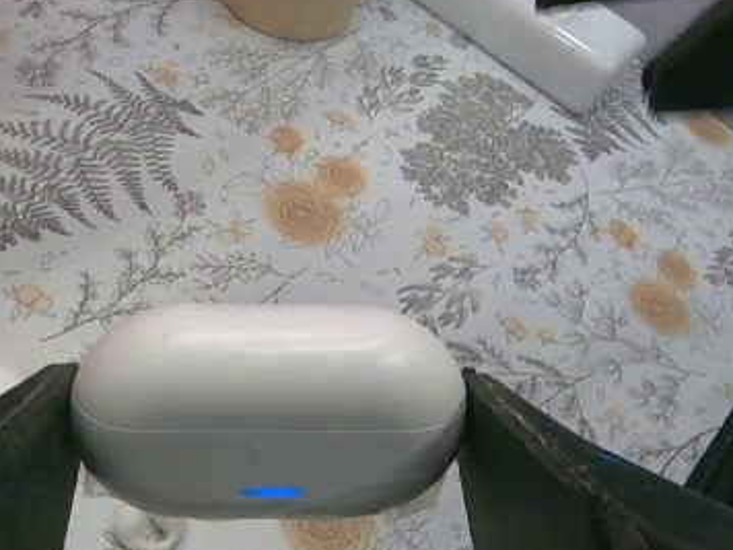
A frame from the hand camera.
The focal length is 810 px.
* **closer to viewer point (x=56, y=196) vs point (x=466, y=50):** point (x=56, y=196)
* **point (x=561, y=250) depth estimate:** 49.8 centimeters
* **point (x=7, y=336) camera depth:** 33.2 centimeters
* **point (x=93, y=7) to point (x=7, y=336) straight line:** 24.4 centimeters
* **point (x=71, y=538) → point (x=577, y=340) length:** 28.5 centimeters
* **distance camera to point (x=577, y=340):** 45.4 centimeters
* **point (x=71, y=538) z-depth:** 29.2 centimeters
